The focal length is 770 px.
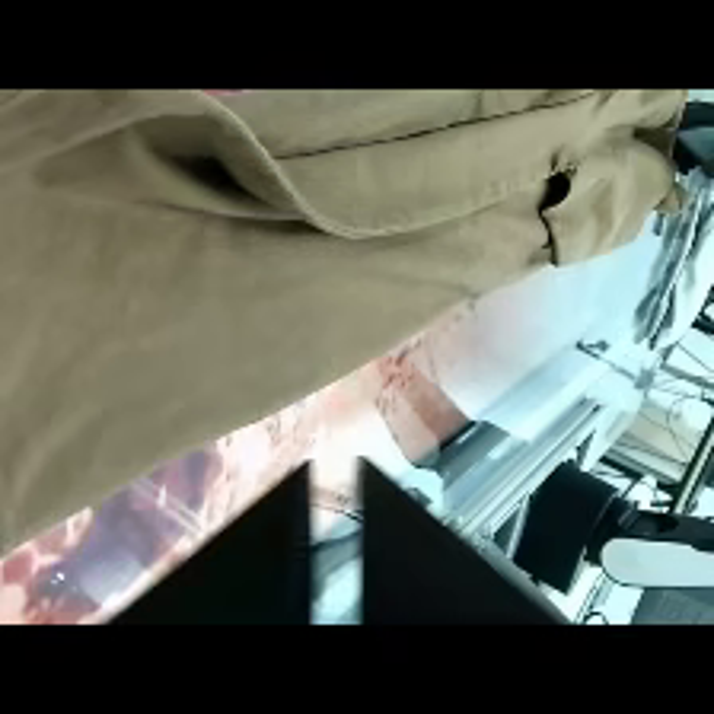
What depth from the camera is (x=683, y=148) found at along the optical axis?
76.8cm

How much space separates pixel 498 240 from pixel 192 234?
0.29 metres

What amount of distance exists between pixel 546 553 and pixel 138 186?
735mm

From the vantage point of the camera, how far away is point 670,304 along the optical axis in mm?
1048

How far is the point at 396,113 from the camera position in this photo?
1.219ft

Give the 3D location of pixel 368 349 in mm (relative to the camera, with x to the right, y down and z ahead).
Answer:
(20, -12, 443)

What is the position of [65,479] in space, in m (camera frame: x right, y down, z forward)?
(-0.104, 0.043, 0.299)

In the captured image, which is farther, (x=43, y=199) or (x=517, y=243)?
(x=517, y=243)

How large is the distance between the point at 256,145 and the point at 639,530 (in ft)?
2.25

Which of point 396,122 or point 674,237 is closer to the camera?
point 396,122

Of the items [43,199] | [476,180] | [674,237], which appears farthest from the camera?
[674,237]

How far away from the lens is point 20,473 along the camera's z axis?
280 mm

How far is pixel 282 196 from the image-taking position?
1.048ft

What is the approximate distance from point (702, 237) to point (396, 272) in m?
0.73

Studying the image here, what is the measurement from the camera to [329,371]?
0.42 metres

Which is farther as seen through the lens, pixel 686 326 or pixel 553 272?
pixel 686 326

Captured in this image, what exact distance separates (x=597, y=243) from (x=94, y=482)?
52.5 centimetres

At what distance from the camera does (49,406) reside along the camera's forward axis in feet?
0.91

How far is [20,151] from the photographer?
228 millimetres

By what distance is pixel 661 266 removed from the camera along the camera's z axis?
971mm

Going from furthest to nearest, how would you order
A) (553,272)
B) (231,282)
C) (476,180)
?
(553,272)
(476,180)
(231,282)

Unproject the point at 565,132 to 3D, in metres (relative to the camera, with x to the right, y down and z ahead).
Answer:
(0.160, -0.163, 0.525)

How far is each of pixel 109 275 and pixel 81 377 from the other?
40 mm
